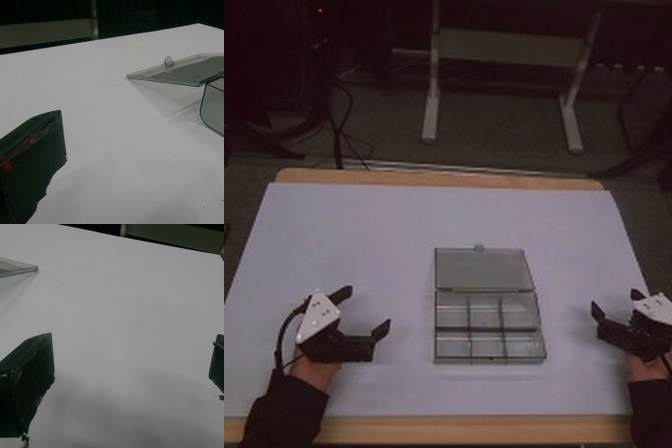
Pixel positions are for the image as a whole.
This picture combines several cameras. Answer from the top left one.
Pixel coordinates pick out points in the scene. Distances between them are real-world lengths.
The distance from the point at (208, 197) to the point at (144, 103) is 5.0 inches.
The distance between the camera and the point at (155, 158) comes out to 6.5 inches.
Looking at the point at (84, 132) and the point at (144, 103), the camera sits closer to the point at (84, 132).
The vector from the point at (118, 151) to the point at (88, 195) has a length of 1.8 inches.
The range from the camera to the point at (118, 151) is 6.9 inches.
